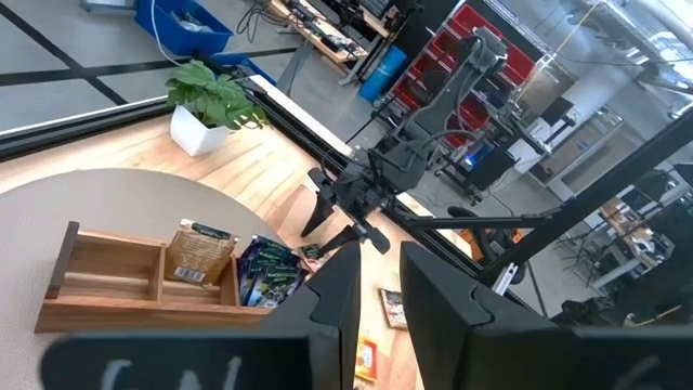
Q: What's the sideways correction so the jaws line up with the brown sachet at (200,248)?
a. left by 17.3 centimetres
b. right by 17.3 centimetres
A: a.
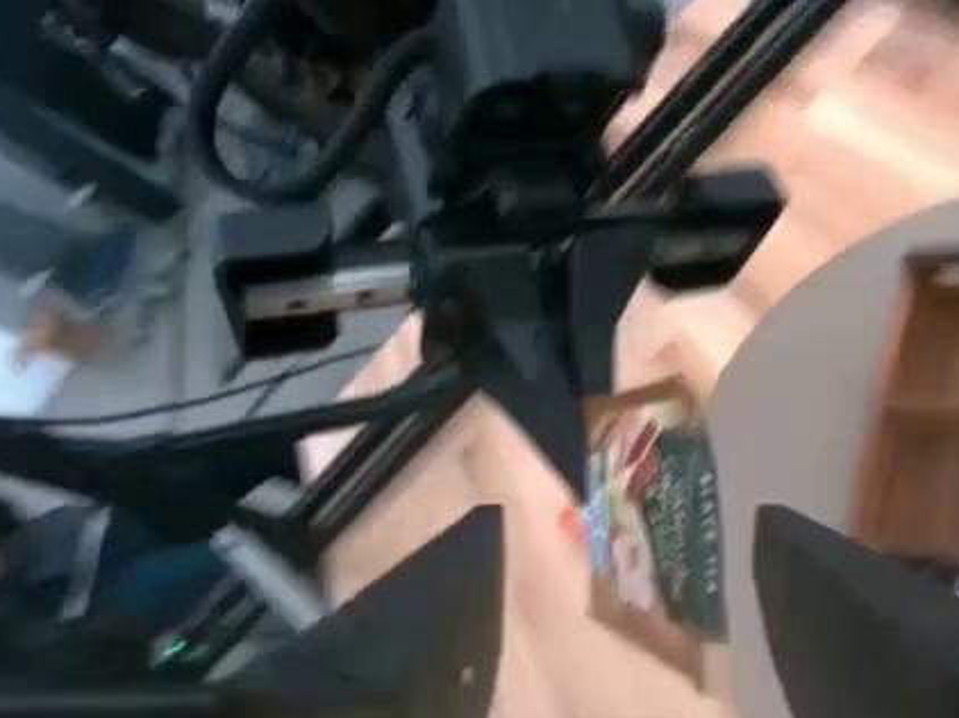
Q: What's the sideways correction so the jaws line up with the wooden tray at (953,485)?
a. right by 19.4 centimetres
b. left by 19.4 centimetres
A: a.
